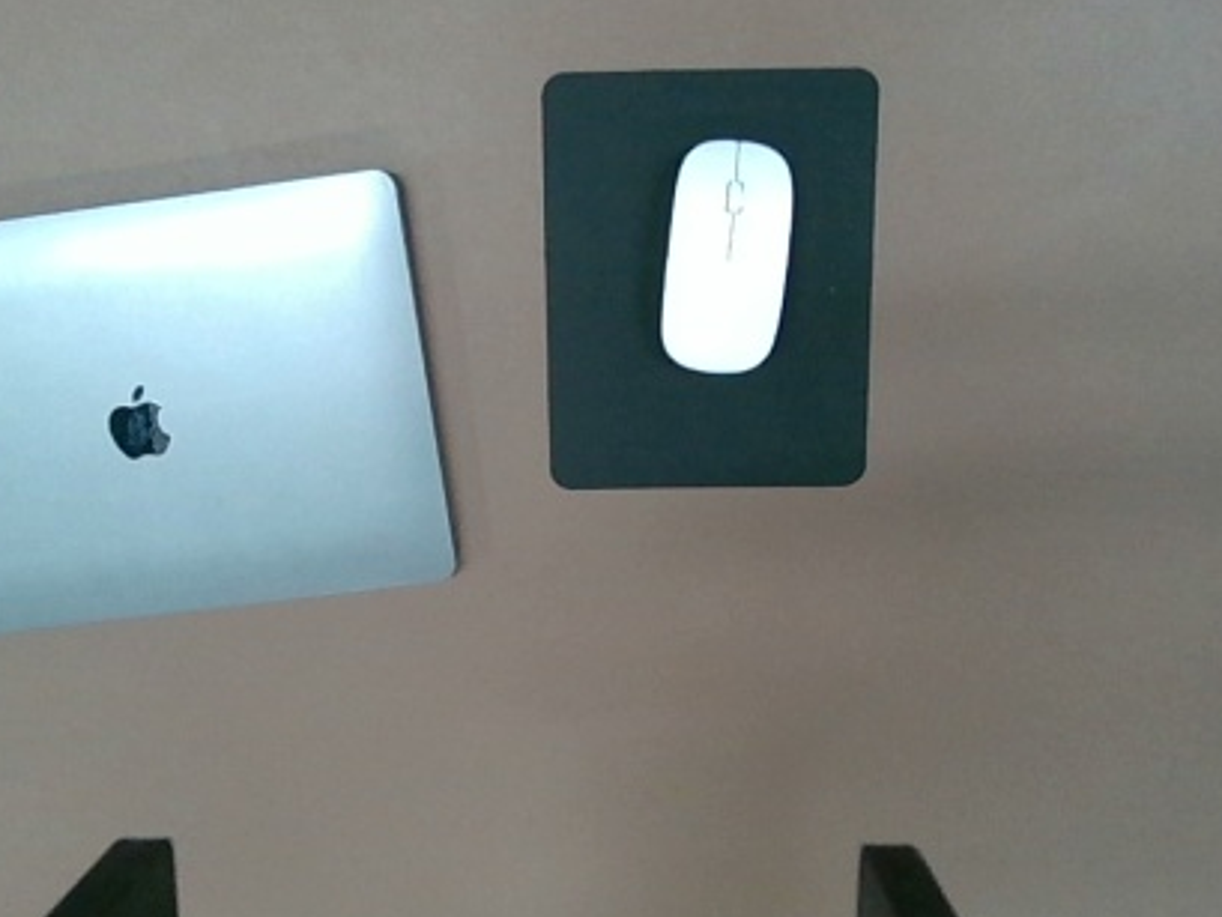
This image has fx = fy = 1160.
**If a label said the silver laptop is shorter than the white mouse, would the label be inaccurate?**
yes

**For a person standing where the camera is and facing the same way, which hand, left or right, is nearer to the silver laptop?**
left

**Rejecting the object shown higher in the frame, which of the silver laptop or the white mouse would be chosen?**
the silver laptop

**If the white mouse were slid straight toward the silver laptop, would it move right or left across the image?**
left

**Would it be a mistake to say the silver laptop is smaller than the white mouse?**
yes

**Which of the white mouse or the silver laptop leaves more empty space between itself and the top of the image?**
the silver laptop

